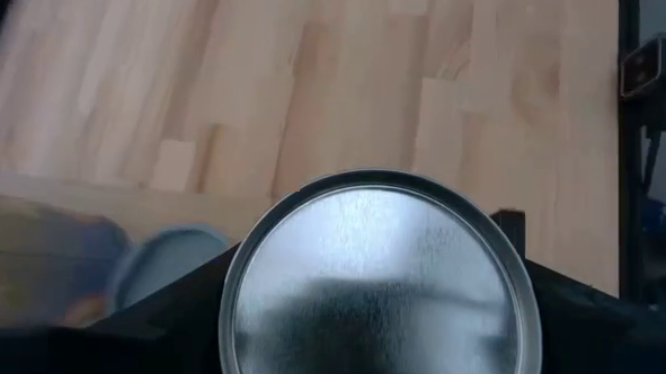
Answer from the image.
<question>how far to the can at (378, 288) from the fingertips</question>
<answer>About 2.9 centimeters.</answer>
